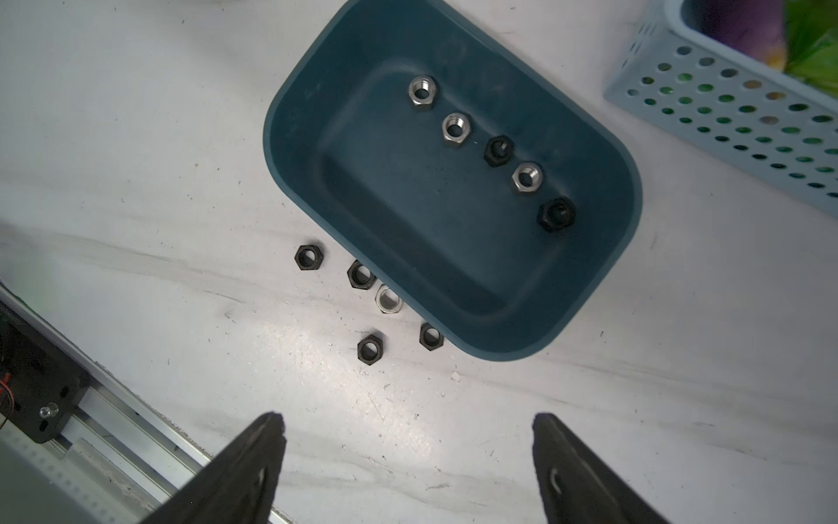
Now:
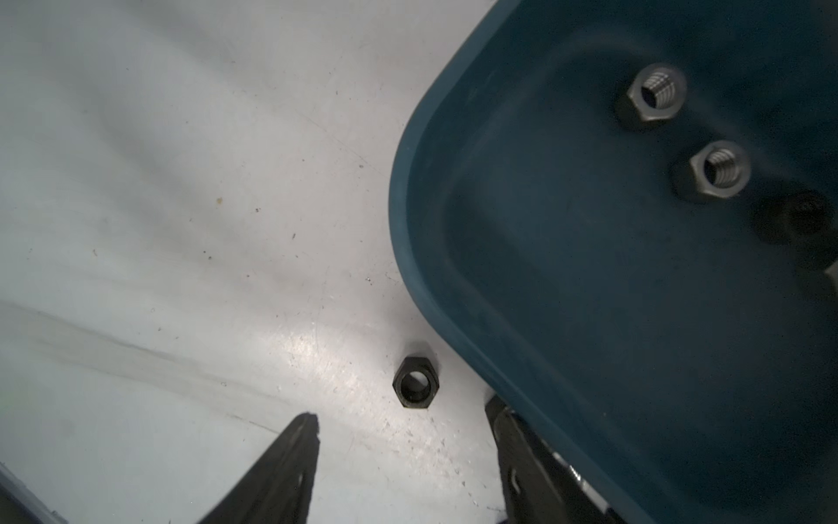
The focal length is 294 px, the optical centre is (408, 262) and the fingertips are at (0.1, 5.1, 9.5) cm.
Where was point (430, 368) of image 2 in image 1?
[317, 250]
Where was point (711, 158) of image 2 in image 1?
[450, 122]
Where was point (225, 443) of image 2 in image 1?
[201, 308]
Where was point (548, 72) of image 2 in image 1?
[373, 84]
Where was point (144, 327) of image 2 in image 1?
[152, 242]
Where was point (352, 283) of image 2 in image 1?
[274, 207]
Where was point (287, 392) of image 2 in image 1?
[238, 273]
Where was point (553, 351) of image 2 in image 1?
[385, 236]
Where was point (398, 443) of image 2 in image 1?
[302, 298]
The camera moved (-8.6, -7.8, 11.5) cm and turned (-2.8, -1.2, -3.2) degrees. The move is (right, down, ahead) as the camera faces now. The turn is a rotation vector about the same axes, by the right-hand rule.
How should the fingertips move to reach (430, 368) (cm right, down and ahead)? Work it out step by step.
Match in image 1: (317, 250)
Lens distortion: small
Corrected for the turn = (317, 250) rotated by (2.8, 1.2, 3.2) degrees = (325, 231)
Disparity in y = 231 - 368 = -137 px
Pixels from centre = 231 - 262 = -31 px
Depth = (focal length · move down - pixels from centre · move ahead) / disparity = (294 · (-7.8) - (-31) · 11.5) / (-137) = (-2293.2 - (-356.5)) / (-137) = -1936.7 / (-137) = 14.1 cm
Right of the camera ≈ 1.0 cm
Down from the camera ≈ 4.7 cm
From the fingertips = (right, down, depth) - fingertips = (1.0, 4.7, 14.1) - (0.1, 5.1, 9.5) = (0.9, -0.4, 4.6) cm
Between the fingers? no
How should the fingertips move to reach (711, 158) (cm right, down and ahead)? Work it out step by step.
Match in image 1: (450, 122)
Lens distortion: small
Corrected for the turn = (450, 122) rotated by (2.8, 1.2, 3.2) degrees = (466, 106)
Disparity in x = 466 - 711 = -245 px
Pixels from centre = 466 - 408 = 58 px
Depth = (focal length · move right - pixels from centre · move ahead) / disparity = (294 · (-8.6) - 58 · 11.5) / (-245) = (-2528.4 - 667) / (-245) = -3195.4 / (-245) = 13.0 cm
Right of the camera ≈ 13.5 cm
Down from the camera ≈ -4.3 cm
From the fingertips = (right, down, depth) - fingertips = (13.5, -4.3, 13.0) - (0.1, 5.1, 9.5) = (13.4, -9.4, 3.5) cm
Between the fingers? no
